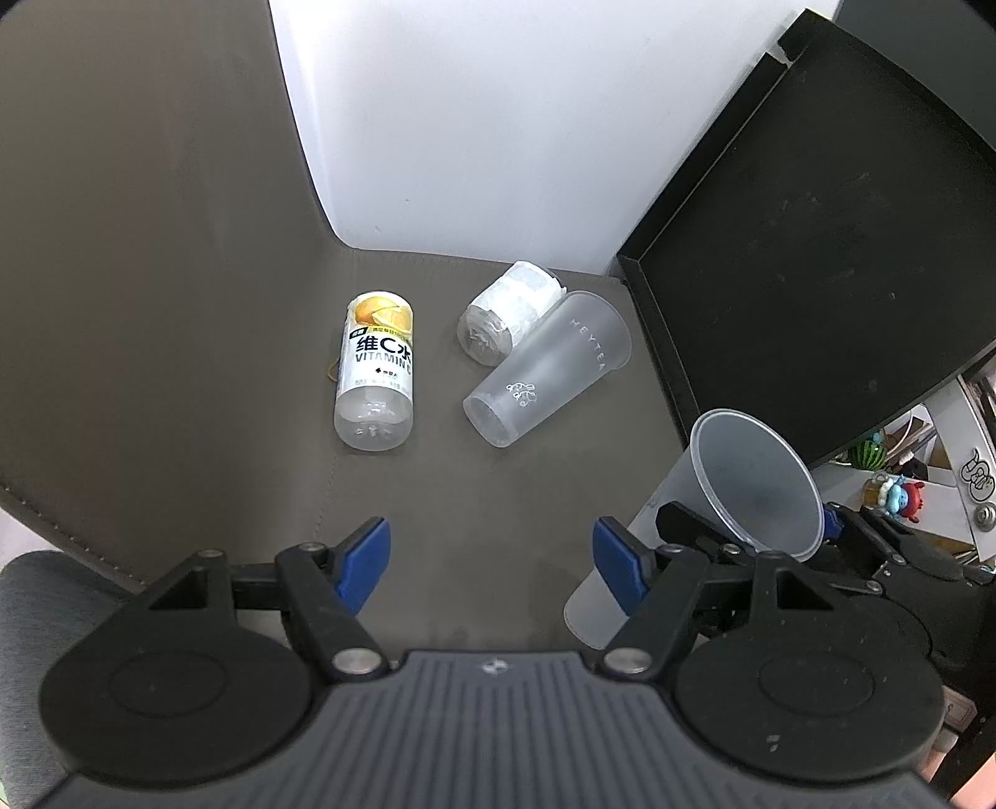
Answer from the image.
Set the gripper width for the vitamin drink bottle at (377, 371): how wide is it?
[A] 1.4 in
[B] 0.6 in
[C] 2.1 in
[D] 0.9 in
C
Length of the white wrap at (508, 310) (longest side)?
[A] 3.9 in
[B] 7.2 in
A
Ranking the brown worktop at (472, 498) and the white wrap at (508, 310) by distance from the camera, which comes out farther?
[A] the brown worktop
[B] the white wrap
B
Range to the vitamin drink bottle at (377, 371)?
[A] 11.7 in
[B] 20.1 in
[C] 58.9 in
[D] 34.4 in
A
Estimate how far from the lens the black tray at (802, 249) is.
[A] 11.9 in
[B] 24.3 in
A
